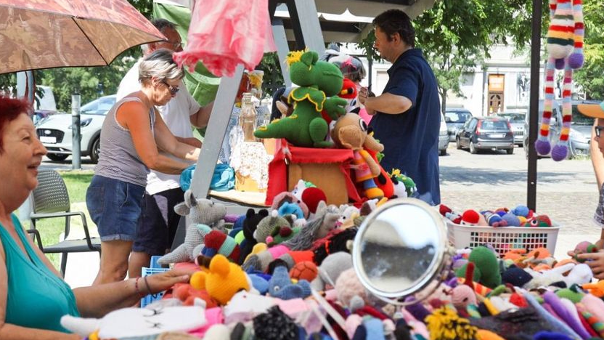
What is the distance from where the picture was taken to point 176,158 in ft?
14.5

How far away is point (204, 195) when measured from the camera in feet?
11.8

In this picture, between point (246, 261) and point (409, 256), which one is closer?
point (409, 256)

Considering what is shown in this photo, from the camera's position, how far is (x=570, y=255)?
87.9 inches

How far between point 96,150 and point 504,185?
952 cm

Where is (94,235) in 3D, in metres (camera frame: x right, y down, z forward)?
(-1.95, 0.62, 7.06)

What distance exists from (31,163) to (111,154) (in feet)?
7.00

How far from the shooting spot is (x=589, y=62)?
684 inches

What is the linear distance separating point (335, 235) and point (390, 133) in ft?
7.36

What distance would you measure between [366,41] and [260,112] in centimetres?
704

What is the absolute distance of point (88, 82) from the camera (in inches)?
1941

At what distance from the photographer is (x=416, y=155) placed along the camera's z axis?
4.23m

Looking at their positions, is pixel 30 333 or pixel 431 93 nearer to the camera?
pixel 30 333

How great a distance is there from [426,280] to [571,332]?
12.7 inches

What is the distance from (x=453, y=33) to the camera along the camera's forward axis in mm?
12289

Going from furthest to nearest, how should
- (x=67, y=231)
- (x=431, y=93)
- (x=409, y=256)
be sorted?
(x=67, y=231) → (x=431, y=93) → (x=409, y=256)

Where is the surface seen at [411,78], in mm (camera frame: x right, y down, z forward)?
(619, -516, 4164)

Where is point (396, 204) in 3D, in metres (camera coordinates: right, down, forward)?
(0.19, 0.07, 1.46)

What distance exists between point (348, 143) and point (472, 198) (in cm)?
1032

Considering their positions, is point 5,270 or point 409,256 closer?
point 409,256

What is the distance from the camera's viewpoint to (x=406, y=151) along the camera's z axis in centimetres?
421

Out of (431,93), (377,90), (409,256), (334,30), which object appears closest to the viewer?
(409,256)

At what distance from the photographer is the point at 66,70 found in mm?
44063
